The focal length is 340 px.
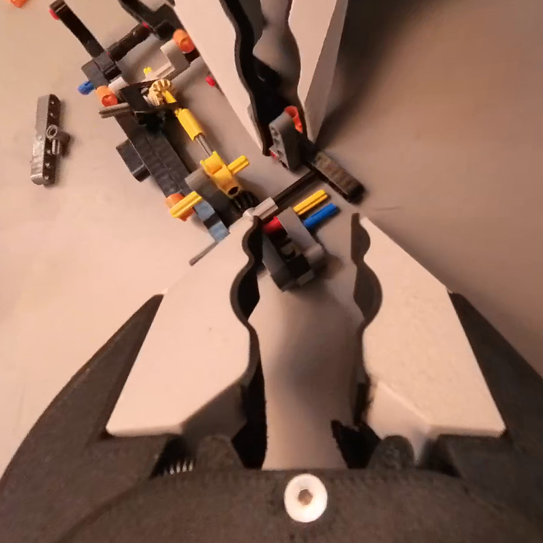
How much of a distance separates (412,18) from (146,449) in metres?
0.20

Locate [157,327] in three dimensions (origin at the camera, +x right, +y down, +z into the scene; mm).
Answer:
(-26, 13, 87)

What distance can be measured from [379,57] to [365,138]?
0.04 meters

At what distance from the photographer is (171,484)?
5.4 centimetres

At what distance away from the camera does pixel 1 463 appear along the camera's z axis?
0.596ft

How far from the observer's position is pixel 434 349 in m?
0.07

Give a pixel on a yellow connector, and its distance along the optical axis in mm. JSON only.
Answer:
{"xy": [222, 173], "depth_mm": 145}

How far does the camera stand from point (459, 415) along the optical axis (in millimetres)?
61

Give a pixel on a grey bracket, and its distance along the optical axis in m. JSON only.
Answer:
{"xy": [293, 253], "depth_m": 0.144}

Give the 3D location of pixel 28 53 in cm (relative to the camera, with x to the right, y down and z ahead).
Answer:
(-15.2, -14.0, 23.3)

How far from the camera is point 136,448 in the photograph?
63mm

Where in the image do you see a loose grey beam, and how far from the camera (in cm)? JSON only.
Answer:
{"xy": [45, 142], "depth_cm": 20.4}

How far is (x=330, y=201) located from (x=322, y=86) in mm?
48

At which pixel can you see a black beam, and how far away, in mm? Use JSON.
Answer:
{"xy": [337, 178], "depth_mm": 148}

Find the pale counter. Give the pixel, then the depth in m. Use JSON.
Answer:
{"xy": [519, 116], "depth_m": 0.135}

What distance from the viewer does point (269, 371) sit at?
0.493 ft

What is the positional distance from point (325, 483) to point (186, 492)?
2.0 cm

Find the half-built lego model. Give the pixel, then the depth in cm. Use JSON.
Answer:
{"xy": [160, 156], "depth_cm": 17.5}

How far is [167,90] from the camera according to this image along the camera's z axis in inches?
6.98

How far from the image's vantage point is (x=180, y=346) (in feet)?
0.27
